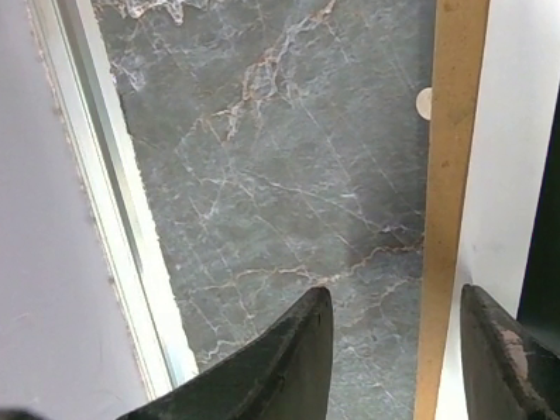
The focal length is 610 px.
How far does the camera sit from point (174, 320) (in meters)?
0.212

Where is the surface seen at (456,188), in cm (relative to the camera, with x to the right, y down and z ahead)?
(4.1, -0.5, 13.9)

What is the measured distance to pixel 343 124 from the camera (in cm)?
15.3

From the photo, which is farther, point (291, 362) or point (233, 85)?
point (233, 85)

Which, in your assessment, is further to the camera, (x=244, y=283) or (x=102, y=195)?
(x=102, y=195)

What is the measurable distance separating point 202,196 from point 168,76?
0.113 ft

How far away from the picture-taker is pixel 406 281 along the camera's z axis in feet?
0.516

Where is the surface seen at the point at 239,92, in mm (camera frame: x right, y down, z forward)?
(-10, -31, 166)

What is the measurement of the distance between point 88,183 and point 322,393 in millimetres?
189

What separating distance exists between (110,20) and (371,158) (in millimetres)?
84

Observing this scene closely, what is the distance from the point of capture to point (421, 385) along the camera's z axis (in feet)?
0.541

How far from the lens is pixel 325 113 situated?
154 mm

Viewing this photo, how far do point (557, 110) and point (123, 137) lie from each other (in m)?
0.126

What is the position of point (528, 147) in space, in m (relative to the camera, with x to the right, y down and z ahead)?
(0.054, -0.014, 0.127)

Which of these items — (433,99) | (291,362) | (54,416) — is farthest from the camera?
(54,416)

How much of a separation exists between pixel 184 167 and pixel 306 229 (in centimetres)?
4.2

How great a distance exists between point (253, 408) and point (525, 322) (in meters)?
0.089

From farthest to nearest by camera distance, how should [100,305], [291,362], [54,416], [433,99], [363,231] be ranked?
[100,305]
[54,416]
[363,231]
[433,99]
[291,362]

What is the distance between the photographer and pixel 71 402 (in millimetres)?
282

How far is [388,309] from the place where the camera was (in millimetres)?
163

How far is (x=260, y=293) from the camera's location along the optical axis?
0.609 feet

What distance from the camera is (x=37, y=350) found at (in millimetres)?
270
